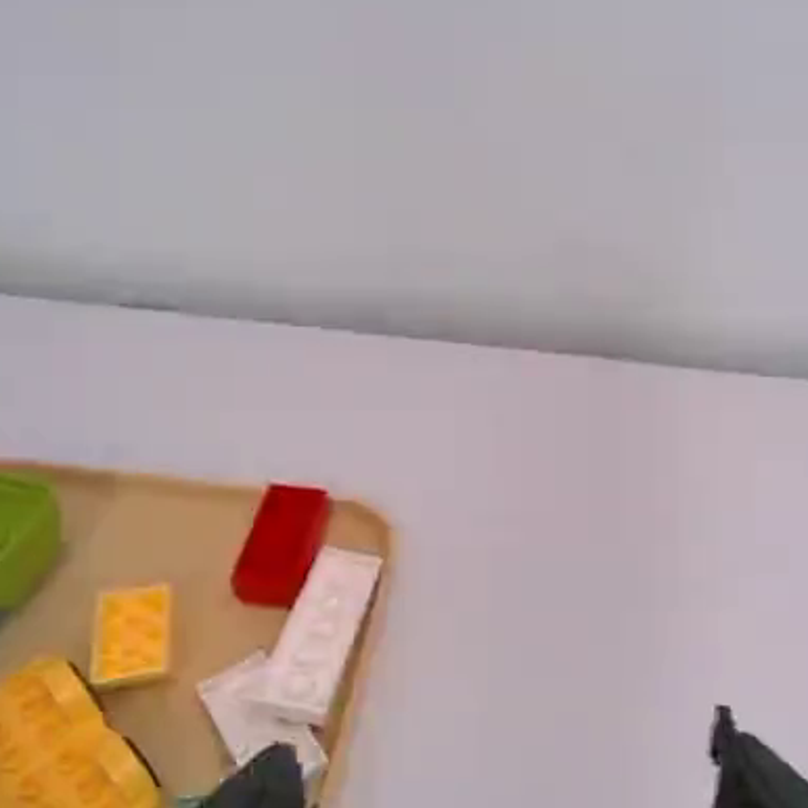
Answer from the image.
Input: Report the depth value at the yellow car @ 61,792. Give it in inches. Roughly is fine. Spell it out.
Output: Thirteen inches
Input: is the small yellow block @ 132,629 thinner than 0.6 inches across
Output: No
